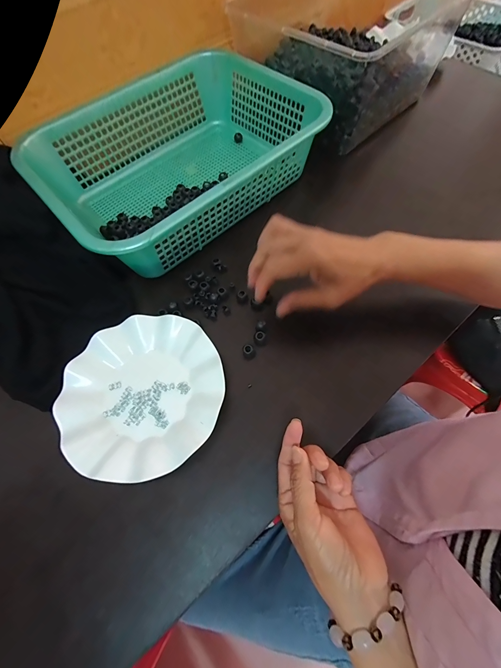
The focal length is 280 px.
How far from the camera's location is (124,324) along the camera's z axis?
1.168 ft

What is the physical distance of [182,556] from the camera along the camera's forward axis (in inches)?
10.37

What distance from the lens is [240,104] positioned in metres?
0.49

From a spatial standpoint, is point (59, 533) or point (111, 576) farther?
point (59, 533)

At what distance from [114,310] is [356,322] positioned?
328mm

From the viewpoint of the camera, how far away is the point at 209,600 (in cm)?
43.5

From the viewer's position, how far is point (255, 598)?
1.392ft

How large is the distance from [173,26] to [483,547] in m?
0.74

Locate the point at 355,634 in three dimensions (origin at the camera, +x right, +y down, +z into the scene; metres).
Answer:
(0.076, 0.218, 0.196)

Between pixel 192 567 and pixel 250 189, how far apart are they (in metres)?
0.45

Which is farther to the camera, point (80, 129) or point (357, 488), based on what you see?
point (80, 129)

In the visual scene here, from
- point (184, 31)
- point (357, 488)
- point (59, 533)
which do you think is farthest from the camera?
point (184, 31)

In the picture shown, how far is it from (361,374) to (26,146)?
0.54 meters

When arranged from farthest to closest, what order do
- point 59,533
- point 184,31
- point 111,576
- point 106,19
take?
point 184,31, point 106,19, point 59,533, point 111,576

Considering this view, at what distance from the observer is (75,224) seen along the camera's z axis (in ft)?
1.04

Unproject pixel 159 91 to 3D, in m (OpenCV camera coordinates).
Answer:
(-0.149, -0.398, 0.464)

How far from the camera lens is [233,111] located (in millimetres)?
516

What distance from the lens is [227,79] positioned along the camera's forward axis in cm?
48.8

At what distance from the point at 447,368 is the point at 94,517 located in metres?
0.73

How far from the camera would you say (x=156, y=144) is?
1.666ft

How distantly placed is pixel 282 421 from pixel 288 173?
0.36 metres

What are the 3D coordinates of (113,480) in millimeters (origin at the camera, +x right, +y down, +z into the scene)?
(-138, 148, 279)

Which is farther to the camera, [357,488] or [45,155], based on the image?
[45,155]
